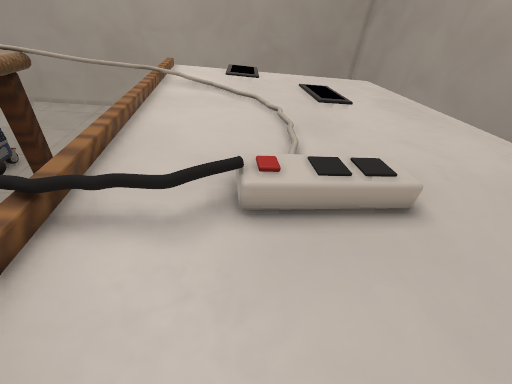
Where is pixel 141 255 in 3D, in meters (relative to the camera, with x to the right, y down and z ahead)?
(-0.117, 0.065, 0.248)

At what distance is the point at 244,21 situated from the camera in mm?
2331

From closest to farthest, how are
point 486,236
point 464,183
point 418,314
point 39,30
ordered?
point 418,314
point 486,236
point 464,183
point 39,30

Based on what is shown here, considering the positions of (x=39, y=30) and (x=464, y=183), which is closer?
(x=464, y=183)

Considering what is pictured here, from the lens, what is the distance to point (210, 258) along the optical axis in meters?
0.254

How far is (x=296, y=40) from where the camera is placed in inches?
97.76

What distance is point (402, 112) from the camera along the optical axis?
836mm

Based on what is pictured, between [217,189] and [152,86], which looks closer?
[217,189]

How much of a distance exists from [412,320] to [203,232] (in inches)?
8.80

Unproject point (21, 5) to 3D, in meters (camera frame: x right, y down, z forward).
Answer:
(-1.988, -1.581, 2.057)

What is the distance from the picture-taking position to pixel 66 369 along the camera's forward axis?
0.544ft

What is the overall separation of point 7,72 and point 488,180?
1.208 m

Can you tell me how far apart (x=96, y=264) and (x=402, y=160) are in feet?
1.808

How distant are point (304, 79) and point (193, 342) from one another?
3.987 ft

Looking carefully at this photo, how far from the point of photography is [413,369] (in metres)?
0.187

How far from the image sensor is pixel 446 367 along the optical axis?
0.625 ft

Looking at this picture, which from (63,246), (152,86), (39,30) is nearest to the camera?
(63,246)

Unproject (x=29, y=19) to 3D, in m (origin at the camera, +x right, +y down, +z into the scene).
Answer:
(-1.974, -1.504, 2.115)

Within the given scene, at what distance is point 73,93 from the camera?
2.490 m

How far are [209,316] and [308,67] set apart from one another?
291.4 cm

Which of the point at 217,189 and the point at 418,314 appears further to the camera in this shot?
the point at 217,189

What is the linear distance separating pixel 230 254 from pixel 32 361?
165 millimetres

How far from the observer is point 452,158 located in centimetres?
54.2
